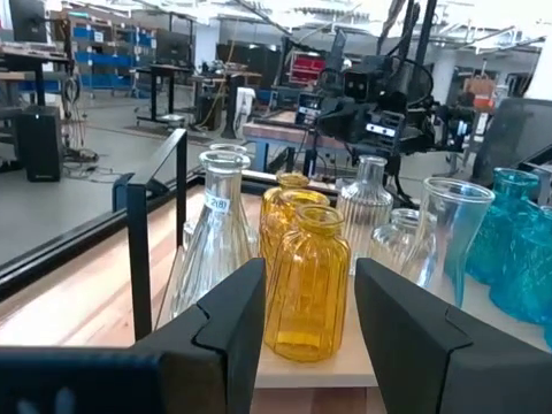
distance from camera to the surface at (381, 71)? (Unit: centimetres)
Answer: 59.6 centimetres.
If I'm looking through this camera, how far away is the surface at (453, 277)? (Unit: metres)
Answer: Close to 0.295 metres.
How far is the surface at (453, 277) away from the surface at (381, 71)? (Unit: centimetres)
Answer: Best guess: 40.8 centimetres.
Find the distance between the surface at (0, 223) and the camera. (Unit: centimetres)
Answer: About 238.1 centimetres from the camera.
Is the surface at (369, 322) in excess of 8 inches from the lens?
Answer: No
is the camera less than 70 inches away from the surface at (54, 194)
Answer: No
